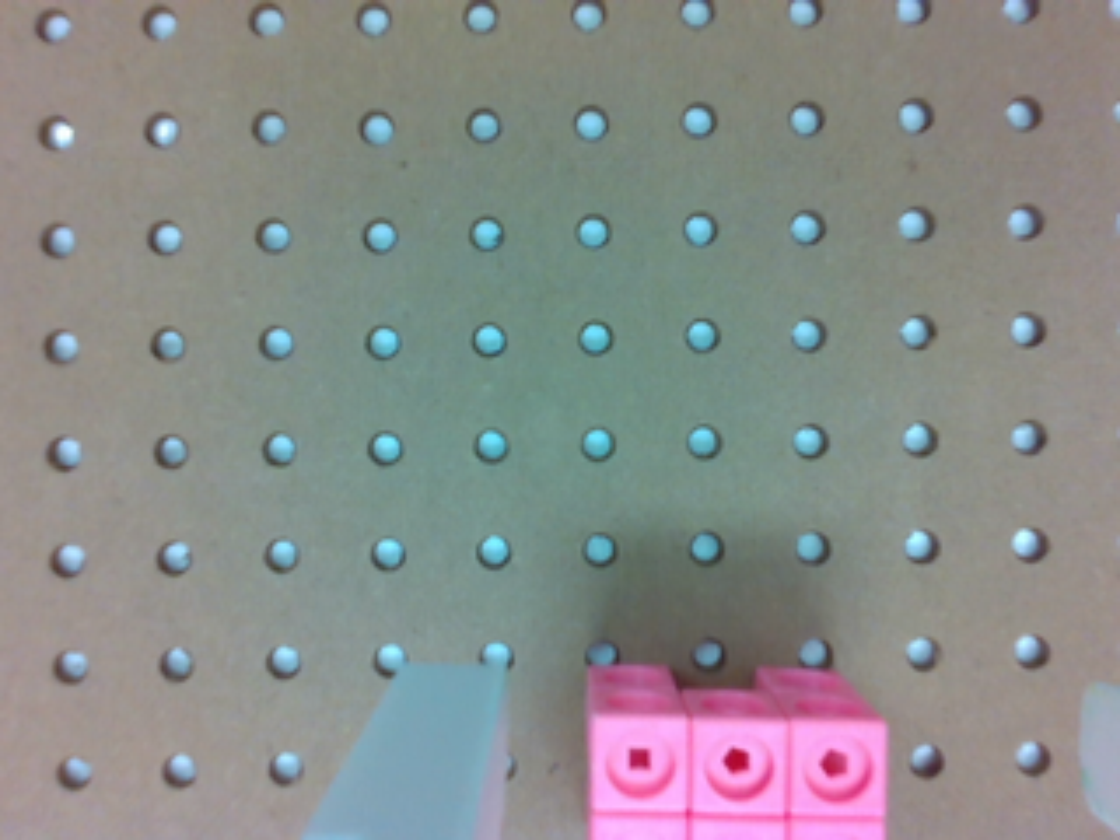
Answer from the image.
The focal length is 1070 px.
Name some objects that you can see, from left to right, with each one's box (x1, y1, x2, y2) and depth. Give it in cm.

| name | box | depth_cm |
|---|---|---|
| pink plastic block | [588, 665, 690, 816] | 21.6 |
| pink plastic block | [682, 690, 791, 816] | 21.7 |
| pink plastic block | [752, 668, 858, 696] | 24.4 |
| pink plastic block | [760, 668, 889, 819] | 21.7 |

